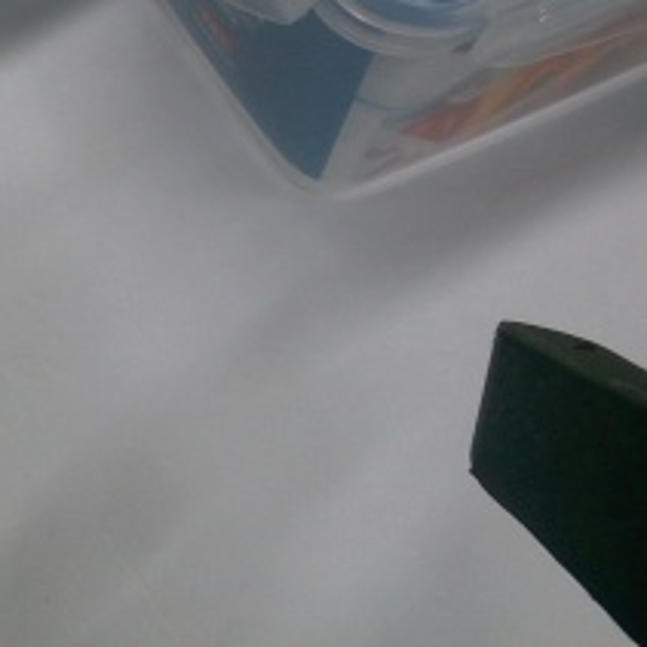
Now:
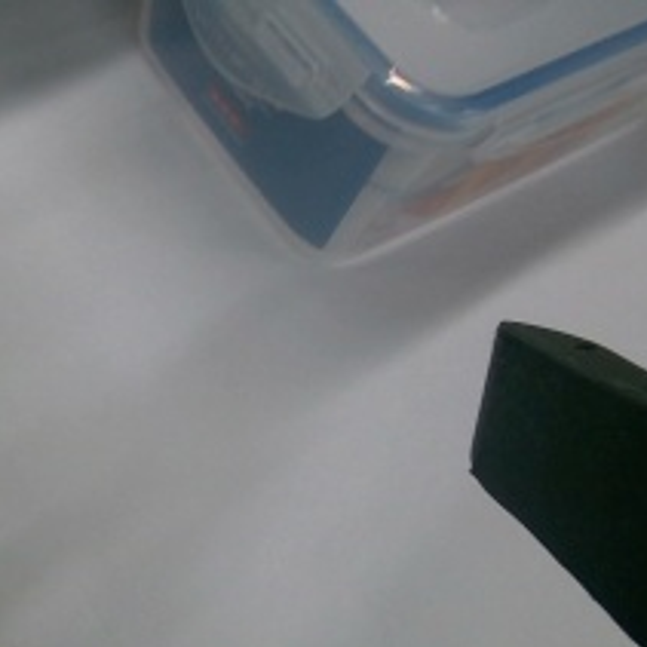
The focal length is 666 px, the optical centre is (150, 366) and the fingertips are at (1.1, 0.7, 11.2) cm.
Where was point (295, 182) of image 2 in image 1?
[283, 106]
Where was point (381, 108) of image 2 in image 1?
[356, 6]
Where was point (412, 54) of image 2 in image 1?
out of view
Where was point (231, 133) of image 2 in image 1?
[222, 54]
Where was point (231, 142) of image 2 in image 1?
[223, 65]
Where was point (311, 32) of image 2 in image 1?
out of view
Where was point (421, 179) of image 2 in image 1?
[419, 92]
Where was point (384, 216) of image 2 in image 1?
[384, 138]
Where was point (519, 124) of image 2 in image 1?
[520, 16]
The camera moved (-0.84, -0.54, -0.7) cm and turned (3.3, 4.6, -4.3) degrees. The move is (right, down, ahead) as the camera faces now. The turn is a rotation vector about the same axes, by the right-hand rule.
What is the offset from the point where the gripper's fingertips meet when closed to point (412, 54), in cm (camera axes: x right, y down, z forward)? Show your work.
In image 1: out of view, so can't triangulate
Depth by eye ≈ 14.1 cm
Right of the camera = (x − centre x) × depth ÷ focal length = (412 − 150) × 14.1 ÷ 666 = 5.5 cm
Down from the camera = (y − centre y) × depth ÷ focal length = (54 − 366) × 14.1 ÷ 666 = -6.6 cm
Offset = (right, down, depth) − fingertips = (5.5, -6.6, 14.1) − (1.1, 0.7, 11.2) = (4.4, -7.3, 2.9) cm
Is that point where the fingertips would close? no
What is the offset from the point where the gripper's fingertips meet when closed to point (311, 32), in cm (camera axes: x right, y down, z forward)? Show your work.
In image 1: out of view, so can't triangulate
Depth by eye ≈ 14.5 cm
Right of the camera = (x − centre x) × depth ÷ focal length = (311 − 150) × 14.5 ÷ 666 = 3.5 cm
Down from the camera = (y − centre y) × depth ÷ focal length = (32 − 366) × 14.5 ÷ 666 = -7.3 cm
Offset = (right, down, depth) − fingertips = (3.5, -7.3, 14.5) − (1.1, 0.7, 11.2) = (2.4, -8.0, 3.3) cm
Is that point where the fingertips would close? no
